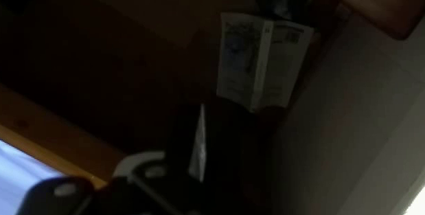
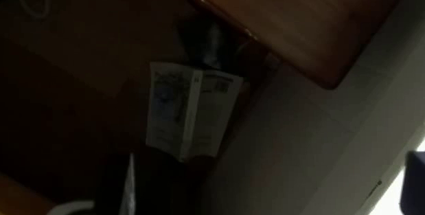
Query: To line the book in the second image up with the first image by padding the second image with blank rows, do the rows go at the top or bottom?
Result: bottom
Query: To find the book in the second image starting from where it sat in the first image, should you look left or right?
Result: left
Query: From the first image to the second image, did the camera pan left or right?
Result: right
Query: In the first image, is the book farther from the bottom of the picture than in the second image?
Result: yes
